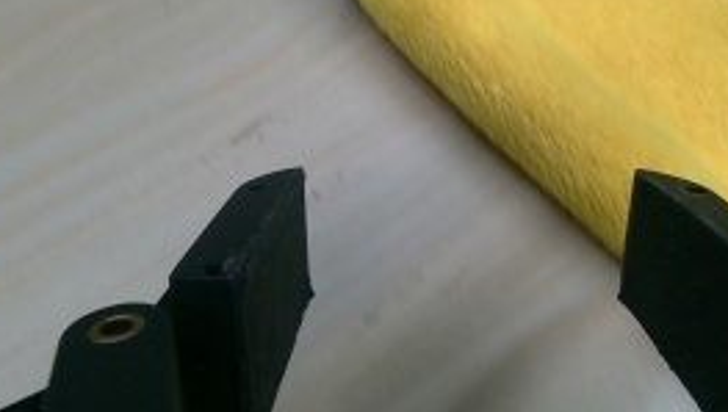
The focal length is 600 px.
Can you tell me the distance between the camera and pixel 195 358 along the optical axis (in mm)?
72

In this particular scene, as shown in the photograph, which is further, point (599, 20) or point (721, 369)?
point (599, 20)

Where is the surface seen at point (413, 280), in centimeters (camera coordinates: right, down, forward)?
(1.2, 1.7, 13.8)

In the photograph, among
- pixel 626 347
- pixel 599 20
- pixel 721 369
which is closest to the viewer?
pixel 721 369

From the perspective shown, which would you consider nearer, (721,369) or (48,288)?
(721,369)

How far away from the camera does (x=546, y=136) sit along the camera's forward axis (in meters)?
0.136

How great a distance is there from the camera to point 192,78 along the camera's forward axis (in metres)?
0.166

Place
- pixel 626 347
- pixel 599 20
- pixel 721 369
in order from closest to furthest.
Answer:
pixel 721 369 → pixel 626 347 → pixel 599 20

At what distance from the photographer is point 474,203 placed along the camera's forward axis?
0.146m

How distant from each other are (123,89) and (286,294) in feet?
0.347

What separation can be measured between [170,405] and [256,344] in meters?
0.018

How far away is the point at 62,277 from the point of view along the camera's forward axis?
0.467 feet

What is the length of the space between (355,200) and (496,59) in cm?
4.9

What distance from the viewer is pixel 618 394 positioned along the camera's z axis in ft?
0.411

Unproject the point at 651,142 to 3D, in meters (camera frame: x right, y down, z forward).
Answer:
(0.068, -0.015, 0.136)

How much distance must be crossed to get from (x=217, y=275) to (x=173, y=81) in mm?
111

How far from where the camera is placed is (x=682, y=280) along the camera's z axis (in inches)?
3.13

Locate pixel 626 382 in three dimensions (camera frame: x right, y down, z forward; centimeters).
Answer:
(5.6, 3.8, 12.6)

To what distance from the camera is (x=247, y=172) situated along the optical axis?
0.152m

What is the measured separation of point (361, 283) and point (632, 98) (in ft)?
0.270

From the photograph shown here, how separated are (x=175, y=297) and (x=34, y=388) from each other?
0.082 metres

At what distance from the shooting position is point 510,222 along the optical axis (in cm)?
14.3
